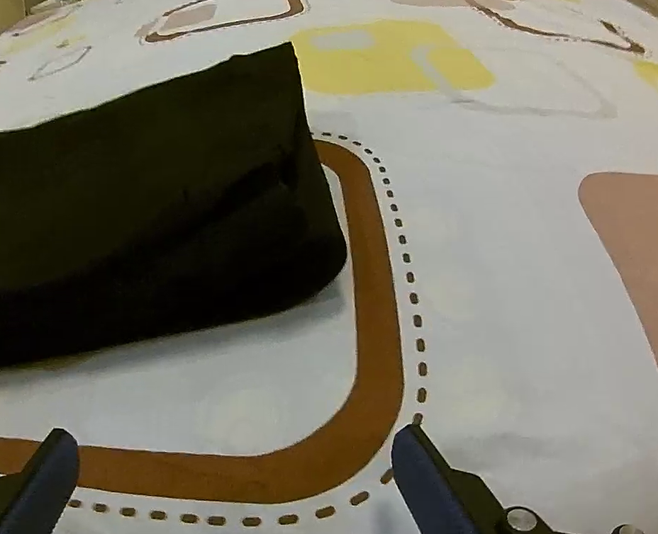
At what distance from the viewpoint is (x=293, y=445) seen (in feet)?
0.496

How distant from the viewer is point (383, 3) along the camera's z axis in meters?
0.534

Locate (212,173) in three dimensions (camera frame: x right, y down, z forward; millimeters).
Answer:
(-48, -40, 177)

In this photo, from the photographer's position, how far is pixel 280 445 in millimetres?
151

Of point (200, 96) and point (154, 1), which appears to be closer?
point (200, 96)

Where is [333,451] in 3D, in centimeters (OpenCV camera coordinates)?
(0.4, 6.7, 14.9)

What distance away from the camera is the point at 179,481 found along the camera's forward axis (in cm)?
14.2

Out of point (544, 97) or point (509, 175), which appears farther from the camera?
point (544, 97)

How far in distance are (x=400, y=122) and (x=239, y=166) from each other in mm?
163

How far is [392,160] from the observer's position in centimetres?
26.6

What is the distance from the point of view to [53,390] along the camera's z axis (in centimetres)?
16.8

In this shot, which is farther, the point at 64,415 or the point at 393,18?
the point at 393,18

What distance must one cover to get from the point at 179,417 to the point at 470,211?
0.180 m

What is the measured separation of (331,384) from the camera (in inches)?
6.61

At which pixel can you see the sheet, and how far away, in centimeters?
(485, 296), 19.2 centimeters

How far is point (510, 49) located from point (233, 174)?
38.5 centimetres

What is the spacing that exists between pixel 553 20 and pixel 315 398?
625mm

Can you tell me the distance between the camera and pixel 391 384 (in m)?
0.167
